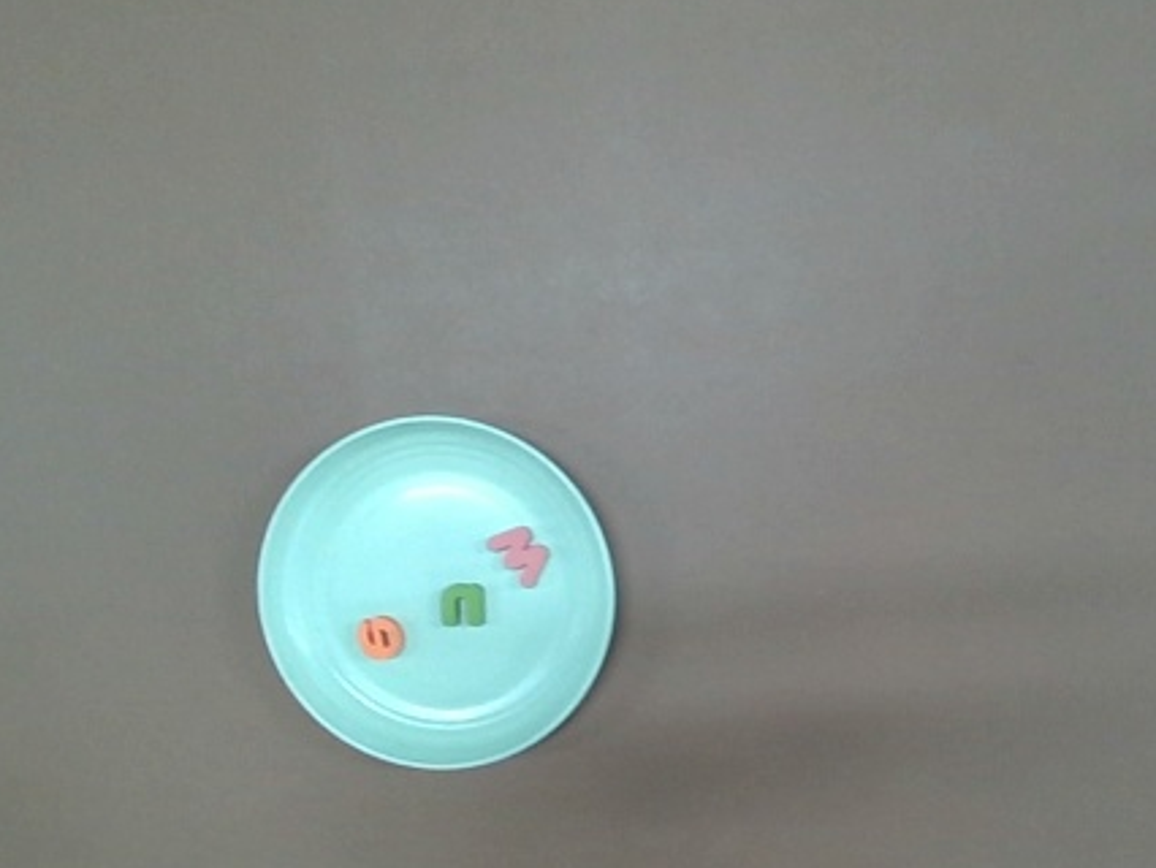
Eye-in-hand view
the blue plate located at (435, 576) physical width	7.9 in
